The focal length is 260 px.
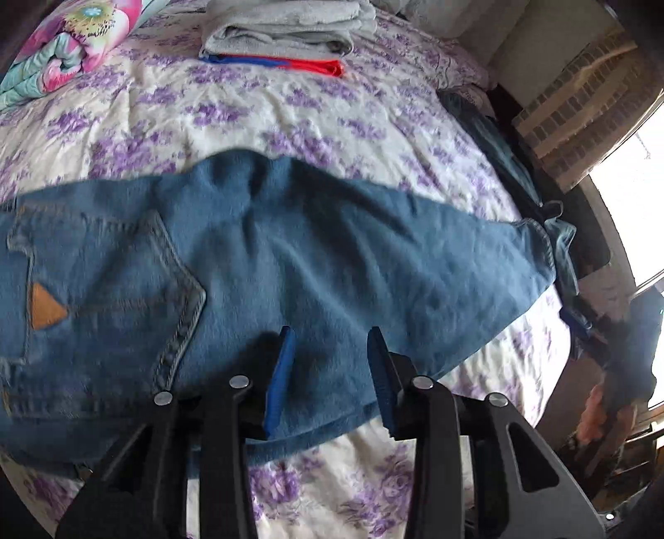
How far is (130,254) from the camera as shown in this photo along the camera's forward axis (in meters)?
0.107

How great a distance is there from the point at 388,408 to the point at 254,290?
8.4 cm

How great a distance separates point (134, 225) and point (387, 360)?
0.148 metres

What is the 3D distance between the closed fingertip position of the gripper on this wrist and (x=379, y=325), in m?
0.034

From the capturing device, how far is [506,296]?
210 mm

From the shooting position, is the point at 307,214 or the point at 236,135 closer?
the point at 307,214

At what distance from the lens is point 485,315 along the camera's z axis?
0.186m

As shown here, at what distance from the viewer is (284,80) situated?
0.245m

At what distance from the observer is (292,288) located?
13.5 cm

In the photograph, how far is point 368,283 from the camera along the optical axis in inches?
6.04

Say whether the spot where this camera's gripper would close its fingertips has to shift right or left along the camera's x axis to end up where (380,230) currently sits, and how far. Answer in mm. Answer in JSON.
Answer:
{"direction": "right", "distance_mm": 34}

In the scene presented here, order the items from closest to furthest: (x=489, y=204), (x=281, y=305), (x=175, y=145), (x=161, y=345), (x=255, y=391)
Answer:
(x=255, y=391) → (x=161, y=345) → (x=281, y=305) → (x=175, y=145) → (x=489, y=204)

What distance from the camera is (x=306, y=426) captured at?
0.364 ft

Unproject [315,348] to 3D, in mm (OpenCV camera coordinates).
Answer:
(-8, 38, 126)

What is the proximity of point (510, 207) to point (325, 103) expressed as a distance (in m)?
0.377

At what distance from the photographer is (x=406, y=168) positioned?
0.853 feet

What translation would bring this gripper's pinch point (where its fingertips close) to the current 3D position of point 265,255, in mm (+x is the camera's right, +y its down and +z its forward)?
(-34, -44, 4)

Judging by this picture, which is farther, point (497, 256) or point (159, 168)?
point (497, 256)

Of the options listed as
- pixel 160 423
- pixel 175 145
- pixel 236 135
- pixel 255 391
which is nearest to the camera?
pixel 160 423

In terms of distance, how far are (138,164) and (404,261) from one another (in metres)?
0.207

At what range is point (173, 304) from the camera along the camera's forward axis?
104 millimetres

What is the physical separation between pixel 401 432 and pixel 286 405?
0.068 meters

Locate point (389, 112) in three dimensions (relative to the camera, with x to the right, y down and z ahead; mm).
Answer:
(88, -237, 318)

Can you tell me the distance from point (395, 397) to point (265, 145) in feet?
0.674

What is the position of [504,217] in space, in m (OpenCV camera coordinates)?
(0.291, -0.093, 0.349)

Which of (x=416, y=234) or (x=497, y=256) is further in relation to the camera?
(x=497, y=256)

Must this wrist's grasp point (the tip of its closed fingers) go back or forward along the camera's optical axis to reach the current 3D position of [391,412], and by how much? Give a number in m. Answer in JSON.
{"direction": "back", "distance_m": 0.062}
